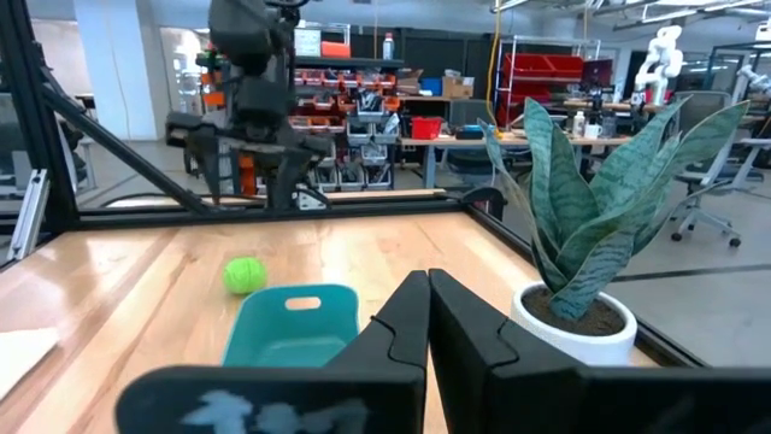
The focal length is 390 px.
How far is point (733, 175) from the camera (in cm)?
288.4
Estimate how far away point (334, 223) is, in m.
0.73
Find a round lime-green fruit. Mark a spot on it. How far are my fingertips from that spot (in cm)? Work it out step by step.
Where the fingertips would meet: pixel (426, 286), depth ≈ 10.9 cm
Round lime-green fruit: pixel (245, 275), depth ≈ 46.4 cm
Ahead = object depth - fingertip depth = 46.4 - 10.9 = 35.5 cm
Right of the fingertips ≈ -18.1 cm
Down from the fingertips ≈ 4.8 cm
Distance = √(ahead² + right² + down²) = √(35.5² + (-18.1)² + 4.8²) = 40.1 cm
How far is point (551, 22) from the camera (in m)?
4.49
